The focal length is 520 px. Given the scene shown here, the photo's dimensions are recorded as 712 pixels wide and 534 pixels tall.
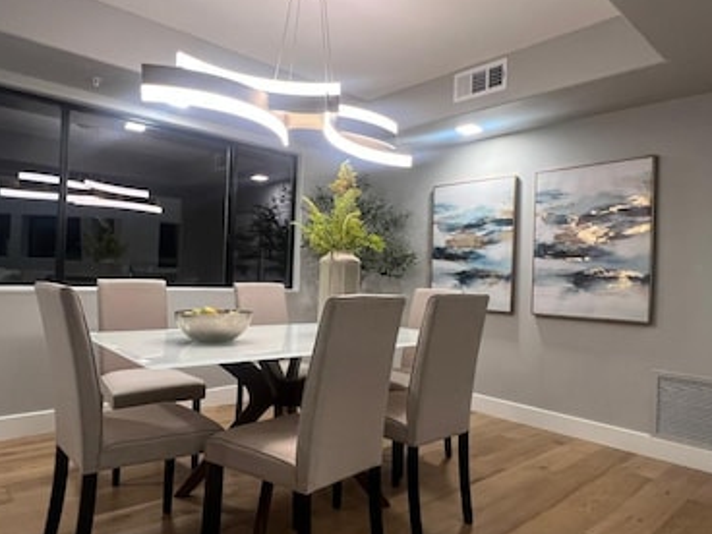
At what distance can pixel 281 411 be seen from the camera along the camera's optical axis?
258 centimetres

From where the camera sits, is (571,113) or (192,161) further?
(192,161)

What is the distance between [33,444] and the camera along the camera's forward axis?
313 centimetres

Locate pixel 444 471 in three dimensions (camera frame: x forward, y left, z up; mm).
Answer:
(2927, -501, -1159)

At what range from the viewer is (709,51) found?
2.53 metres

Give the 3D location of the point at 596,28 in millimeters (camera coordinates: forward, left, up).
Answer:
(2942, -1366, 1353)

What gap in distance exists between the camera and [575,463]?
3054 millimetres

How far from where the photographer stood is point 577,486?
2718mm

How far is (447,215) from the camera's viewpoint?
4.41 metres

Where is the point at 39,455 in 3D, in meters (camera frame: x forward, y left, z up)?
(2.93, 1.78, -1.06)

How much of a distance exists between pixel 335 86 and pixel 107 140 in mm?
2083

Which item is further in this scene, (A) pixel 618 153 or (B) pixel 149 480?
(A) pixel 618 153

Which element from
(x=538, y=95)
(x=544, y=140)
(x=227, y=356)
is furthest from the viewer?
(x=544, y=140)

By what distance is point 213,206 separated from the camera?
4274 millimetres

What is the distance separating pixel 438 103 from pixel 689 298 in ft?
6.88

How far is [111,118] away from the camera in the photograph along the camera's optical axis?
3.67 m

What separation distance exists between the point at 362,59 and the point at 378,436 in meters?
2.63

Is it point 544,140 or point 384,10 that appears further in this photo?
point 544,140

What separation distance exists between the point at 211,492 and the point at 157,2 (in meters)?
2.58

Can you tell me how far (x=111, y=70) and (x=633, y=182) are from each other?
3.28 meters

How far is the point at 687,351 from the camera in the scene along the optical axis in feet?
10.2

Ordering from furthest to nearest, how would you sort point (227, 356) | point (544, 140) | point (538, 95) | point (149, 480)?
point (544, 140) > point (538, 95) > point (149, 480) > point (227, 356)

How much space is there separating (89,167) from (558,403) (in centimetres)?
367
